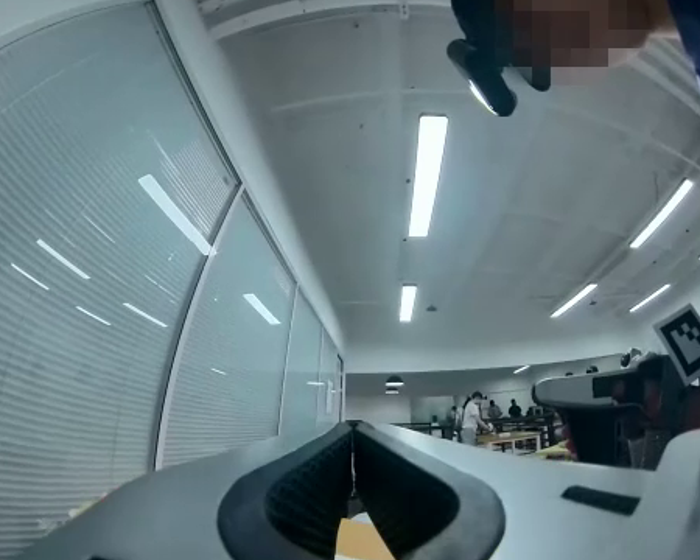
Depth-wise, of pixel column 171, row 273 and pixel column 402, row 276, the nearer is pixel column 171, row 273.
Pixel column 371, row 294 is farther from the camera than pixel column 493, row 157 by 248 cm.
Between pixel column 231, row 383 and pixel column 285, row 392, the lens is nearest to pixel column 231, row 383.
From where the picture was taken, pixel column 389, row 115 is about 212 cm away.
The 3D distance between pixel column 493, row 157 and pixel column 402, row 276 comes to 249 cm.
Pixel column 231, row 383 and pixel column 285, row 392 are 78 cm apart.
